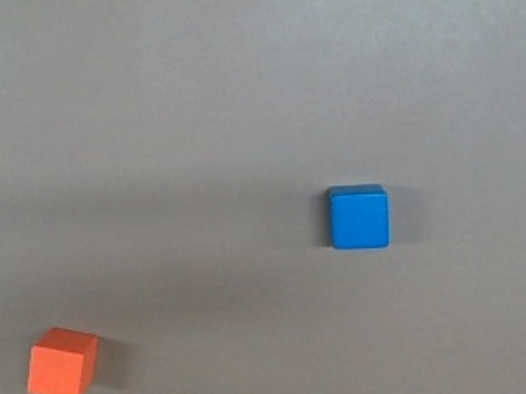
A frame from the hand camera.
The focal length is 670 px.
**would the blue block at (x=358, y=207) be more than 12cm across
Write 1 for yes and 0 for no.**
0

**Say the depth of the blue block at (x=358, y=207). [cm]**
58.7

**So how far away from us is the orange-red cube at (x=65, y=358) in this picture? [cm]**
62.7

